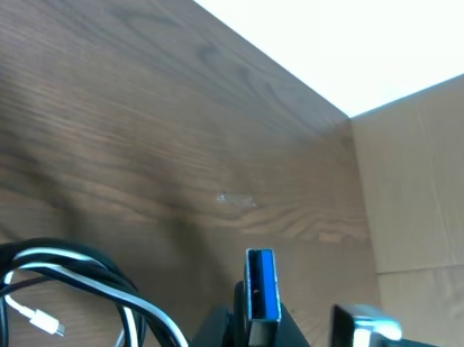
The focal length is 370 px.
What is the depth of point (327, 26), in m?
0.65
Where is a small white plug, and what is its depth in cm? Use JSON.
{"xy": [43, 321], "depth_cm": 28.2}
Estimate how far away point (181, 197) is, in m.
0.44
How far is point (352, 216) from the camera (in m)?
0.84
